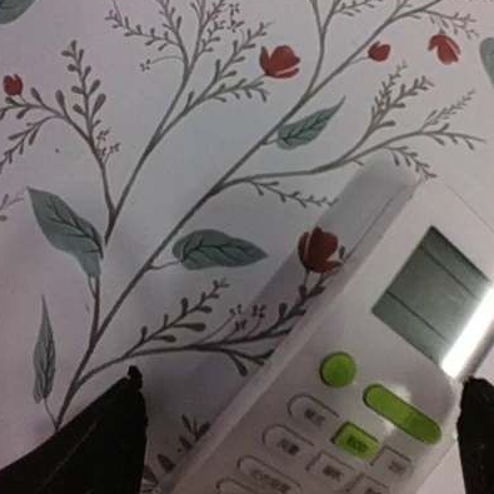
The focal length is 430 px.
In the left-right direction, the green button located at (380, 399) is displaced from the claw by 0.019 m right.
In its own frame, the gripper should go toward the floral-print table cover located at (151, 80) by 0.040 m left and 0.067 m up.
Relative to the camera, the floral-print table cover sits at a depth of 0.107 m.
